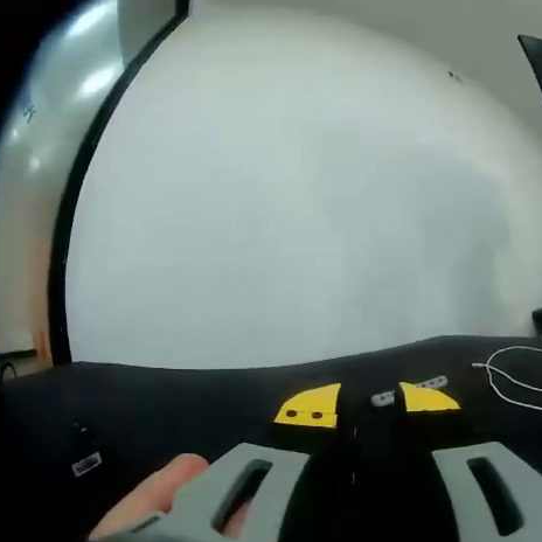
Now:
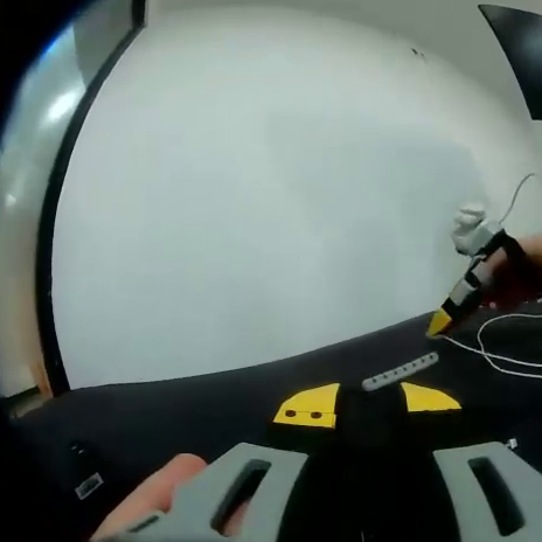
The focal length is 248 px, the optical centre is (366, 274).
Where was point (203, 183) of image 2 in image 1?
[234, 182]
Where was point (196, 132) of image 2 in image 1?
[232, 130]
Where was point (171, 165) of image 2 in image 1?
[203, 158]
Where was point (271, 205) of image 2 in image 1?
[298, 212]
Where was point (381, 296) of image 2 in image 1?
[395, 315]
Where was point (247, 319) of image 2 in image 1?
[260, 321]
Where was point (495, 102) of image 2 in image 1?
[525, 133]
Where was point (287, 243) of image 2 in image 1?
[310, 252]
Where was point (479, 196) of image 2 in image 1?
[501, 227]
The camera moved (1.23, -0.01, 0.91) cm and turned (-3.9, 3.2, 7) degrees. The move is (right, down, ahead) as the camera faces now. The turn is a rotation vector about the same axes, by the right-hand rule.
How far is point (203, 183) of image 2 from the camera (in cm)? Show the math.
Match in image 1: (234, 182)
Lens distortion: too large to triangulate
Estimated depth ≈ 49.7 cm
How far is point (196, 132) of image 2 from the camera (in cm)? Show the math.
Match in image 1: (232, 130)
Lens distortion: too large to triangulate
Estimated depth ≈ 48.5 cm
